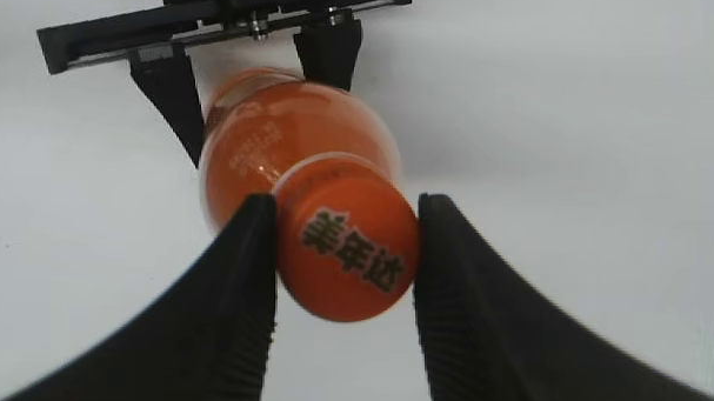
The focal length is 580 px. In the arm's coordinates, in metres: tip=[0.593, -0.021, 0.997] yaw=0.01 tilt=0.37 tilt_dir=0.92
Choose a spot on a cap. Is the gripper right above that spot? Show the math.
Cap: pixel (346, 248)
Spot straight below the gripper: (349, 241)
Error right in the image ≈ -0.004 m
Error up in the image ≈ 0.004 m
Image right, in the arm's axes = (cos(yaw), sin(yaw)) = (cos(0.01), sin(0.01)) = (1.000, 0.010)
Image up, in the arm's axes = (-sin(yaw), cos(yaw)) = (-0.010, 1.000)
Move = error right × image right + error up × image up = -0.004 × (1.000, 0.010) + 0.004 × (-0.010, 1.000) = (-0.004, 0.004) m
New position = tip + move = (0.593, -0.021) + (-0.004, 0.004) = (0.589, -0.017) m
Length of the move = √((-0.004)² + 0.004²) = 0.006 m
Lined up (within 0.02 m)? 0.006 < 0.02, so yes
